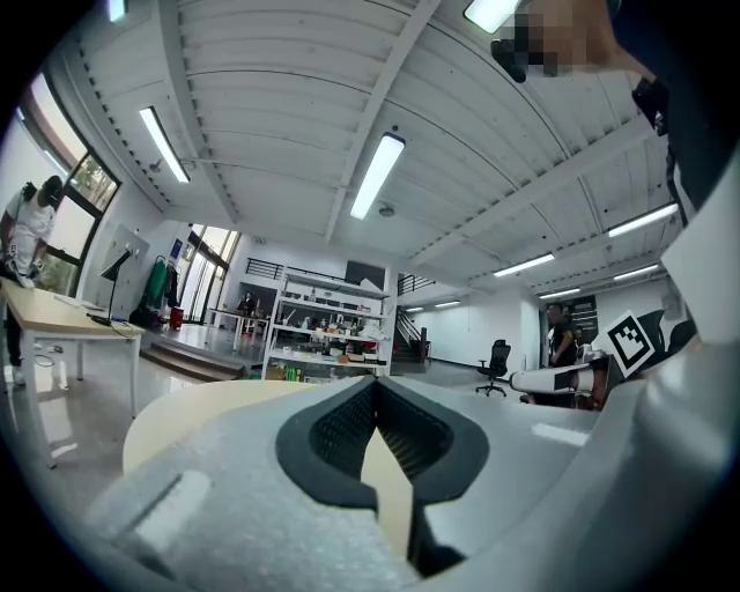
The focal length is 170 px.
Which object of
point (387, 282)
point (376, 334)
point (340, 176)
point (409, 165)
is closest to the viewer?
point (409, 165)

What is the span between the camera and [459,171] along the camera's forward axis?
1.560 m

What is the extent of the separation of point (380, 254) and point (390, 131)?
2453mm

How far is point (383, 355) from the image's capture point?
2.992 meters

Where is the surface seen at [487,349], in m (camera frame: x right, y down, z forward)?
(3.375, 1.705, 4.394)

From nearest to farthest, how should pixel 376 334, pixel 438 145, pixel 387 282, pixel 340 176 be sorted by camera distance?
1. pixel 438 145
2. pixel 340 176
3. pixel 376 334
4. pixel 387 282

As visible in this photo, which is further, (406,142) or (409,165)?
(409,165)

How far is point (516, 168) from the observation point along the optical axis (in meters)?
1.290

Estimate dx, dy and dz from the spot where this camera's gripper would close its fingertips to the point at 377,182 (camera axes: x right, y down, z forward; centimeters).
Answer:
(4.9, -110.5, 140.0)

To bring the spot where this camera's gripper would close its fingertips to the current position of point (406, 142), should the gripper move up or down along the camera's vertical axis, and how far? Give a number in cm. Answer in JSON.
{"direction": "up", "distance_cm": 148.7}

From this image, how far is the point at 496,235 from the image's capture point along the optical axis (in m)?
2.466

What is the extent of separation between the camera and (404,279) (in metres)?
5.546

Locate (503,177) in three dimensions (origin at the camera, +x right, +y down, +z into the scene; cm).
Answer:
(147.5, -127.7, 145.9)

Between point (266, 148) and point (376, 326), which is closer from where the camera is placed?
point (266, 148)

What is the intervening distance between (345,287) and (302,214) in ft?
4.673

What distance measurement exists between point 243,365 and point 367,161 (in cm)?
332.9

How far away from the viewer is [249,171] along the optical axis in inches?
67.95

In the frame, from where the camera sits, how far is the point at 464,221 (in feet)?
7.669

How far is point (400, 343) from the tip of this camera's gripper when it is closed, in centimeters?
516.0

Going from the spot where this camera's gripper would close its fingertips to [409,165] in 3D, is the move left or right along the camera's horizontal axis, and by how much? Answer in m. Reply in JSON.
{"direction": "right", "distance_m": 0.406}

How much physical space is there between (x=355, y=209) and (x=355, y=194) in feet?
1.193

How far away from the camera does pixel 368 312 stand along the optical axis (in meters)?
2.814

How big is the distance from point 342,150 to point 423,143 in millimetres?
817

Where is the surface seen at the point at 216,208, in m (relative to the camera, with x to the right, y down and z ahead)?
(-2.732, -1.466, 2.297)

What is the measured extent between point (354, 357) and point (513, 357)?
165.93 inches

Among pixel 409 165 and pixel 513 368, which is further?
pixel 513 368

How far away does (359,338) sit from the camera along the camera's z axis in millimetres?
2615
